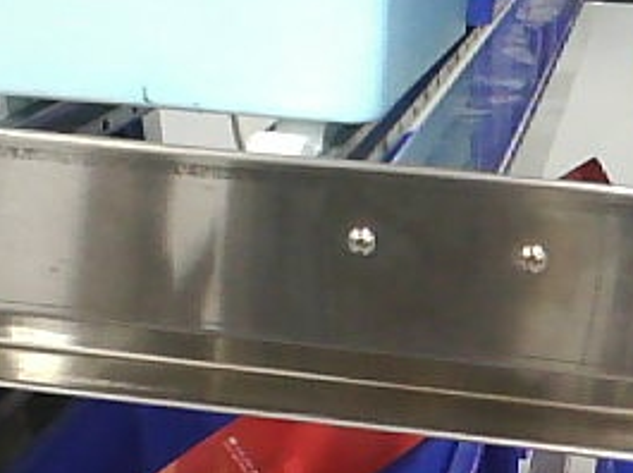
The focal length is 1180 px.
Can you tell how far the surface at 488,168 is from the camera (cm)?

36.9 centimetres.

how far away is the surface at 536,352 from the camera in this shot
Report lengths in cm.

36.2 centimetres.

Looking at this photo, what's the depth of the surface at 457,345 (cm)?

37.0 centimetres.

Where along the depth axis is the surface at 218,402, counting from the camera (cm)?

40.0 centimetres.

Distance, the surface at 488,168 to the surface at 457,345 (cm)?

5.7 centimetres.

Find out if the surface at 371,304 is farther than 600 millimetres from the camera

No.

